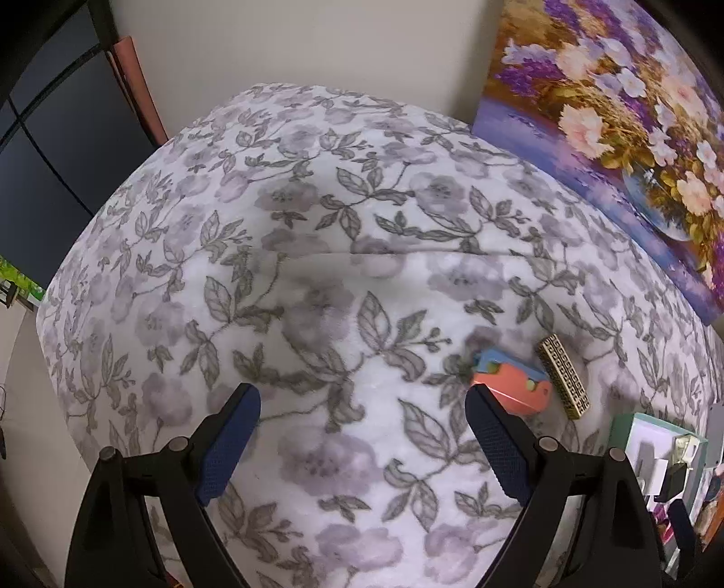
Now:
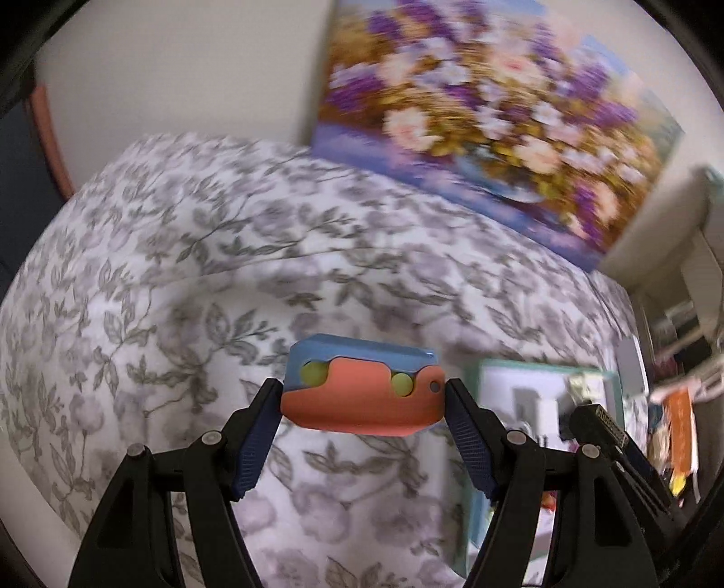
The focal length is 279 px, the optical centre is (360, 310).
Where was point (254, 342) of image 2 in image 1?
[421, 354]
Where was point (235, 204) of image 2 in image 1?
[391, 170]
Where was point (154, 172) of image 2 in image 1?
[276, 120]
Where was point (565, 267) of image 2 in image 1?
[691, 316]
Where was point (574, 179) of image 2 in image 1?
[717, 227]
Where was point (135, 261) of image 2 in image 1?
[254, 218]
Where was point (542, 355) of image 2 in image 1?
[665, 410]
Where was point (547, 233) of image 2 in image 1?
[684, 276]
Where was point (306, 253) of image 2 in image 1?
[485, 250]
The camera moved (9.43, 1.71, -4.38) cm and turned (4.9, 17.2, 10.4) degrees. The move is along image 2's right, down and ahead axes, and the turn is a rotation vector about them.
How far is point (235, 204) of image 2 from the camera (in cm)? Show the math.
Match in image 1: (391, 170)
Lens distortion: too large to triangulate
Estimated depth: about 33.9 cm
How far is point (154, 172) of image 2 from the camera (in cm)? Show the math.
Match in image 1: (276, 120)
Lens distortion: too large to triangulate
Estimated depth: about 35.4 cm
